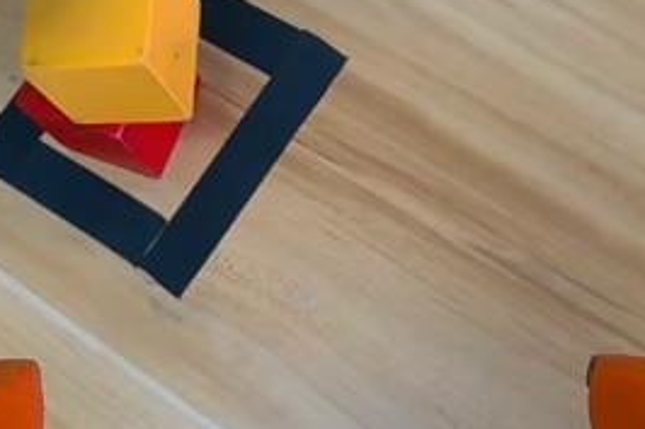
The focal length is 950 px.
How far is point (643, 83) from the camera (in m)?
0.308
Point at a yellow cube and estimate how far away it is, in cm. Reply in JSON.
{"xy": [110, 44], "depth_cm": 26.0}
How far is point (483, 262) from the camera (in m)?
0.308
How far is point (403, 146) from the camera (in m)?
0.321
